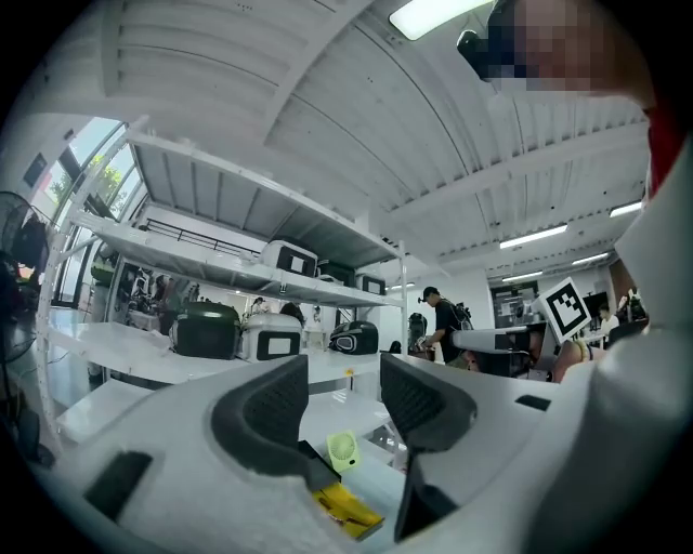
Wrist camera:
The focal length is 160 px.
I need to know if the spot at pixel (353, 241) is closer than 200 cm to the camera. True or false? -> True.
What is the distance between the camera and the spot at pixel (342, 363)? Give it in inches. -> 34.7
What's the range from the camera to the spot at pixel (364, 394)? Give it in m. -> 1.358
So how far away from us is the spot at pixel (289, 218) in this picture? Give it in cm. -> 96.6
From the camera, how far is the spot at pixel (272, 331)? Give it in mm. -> 741
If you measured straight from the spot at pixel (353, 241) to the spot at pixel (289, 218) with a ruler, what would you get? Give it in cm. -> 49.6
